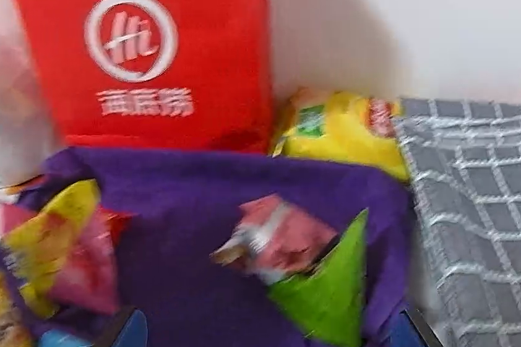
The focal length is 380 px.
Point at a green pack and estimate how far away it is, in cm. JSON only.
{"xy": [326, 292], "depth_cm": 23.6}
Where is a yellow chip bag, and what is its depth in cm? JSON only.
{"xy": [341, 132], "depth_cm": 36.3}
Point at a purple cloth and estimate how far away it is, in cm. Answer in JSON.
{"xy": [199, 200], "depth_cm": 35.3}
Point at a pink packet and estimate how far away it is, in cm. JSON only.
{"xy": [279, 237], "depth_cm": 26.3}
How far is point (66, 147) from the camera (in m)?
0.37
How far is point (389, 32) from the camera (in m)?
0.37
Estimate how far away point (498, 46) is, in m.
0.35
